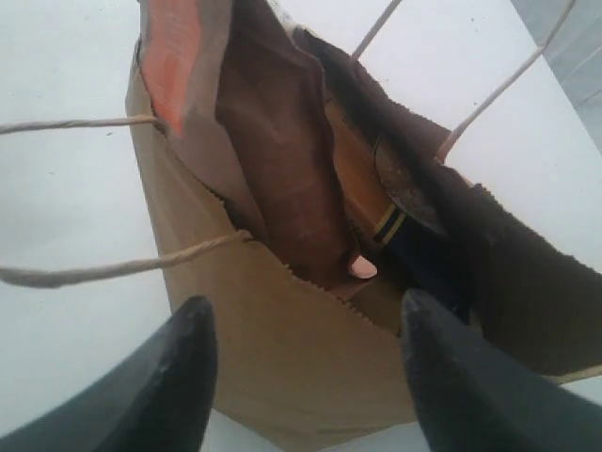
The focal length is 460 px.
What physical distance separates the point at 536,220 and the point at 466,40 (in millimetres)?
237

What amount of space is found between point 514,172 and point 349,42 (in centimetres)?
23.8

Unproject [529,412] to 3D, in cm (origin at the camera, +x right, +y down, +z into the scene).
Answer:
(3.2, 2.9, 6.6)

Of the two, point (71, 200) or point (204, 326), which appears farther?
point (71, 200)

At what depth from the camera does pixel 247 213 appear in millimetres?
173

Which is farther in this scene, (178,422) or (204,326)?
(204,326)

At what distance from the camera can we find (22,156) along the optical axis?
0.407 meters

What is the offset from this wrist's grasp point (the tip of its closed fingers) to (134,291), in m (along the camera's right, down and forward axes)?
(-0.140, 0.037, 0.268)

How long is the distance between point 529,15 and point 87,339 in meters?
0.711

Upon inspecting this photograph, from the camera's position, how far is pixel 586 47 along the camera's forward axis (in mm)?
642

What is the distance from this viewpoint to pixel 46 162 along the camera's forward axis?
0.410 meters

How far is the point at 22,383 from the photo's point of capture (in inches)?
13.69

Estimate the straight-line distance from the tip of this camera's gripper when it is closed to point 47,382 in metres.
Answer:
0.316

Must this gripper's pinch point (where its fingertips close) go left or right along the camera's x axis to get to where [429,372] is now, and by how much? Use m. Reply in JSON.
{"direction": "right", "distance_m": 0.021}

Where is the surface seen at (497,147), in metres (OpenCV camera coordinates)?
(0.224, -0.067, 0.531)

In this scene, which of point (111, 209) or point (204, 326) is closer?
point (204, 326)

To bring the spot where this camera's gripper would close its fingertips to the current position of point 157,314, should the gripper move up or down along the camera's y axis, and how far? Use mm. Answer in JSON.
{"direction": "down", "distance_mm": 56}

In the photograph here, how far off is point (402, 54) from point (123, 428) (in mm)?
546

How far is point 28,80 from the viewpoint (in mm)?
432

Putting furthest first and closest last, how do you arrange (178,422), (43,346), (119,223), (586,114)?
1. (586,114)
2. (119,223)
3. (43,346)
4. (178,422)

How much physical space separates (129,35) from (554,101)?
1.637 ft

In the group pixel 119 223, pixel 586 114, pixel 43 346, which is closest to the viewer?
pixel 43 346

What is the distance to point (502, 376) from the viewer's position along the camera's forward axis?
7.7 cm

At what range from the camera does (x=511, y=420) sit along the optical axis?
6.4 cm

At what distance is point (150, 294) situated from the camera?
1.280ft

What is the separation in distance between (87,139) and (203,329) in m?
0.376

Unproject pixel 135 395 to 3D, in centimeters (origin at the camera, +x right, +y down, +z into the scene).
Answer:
(-2.6, 3.0, 7.5)
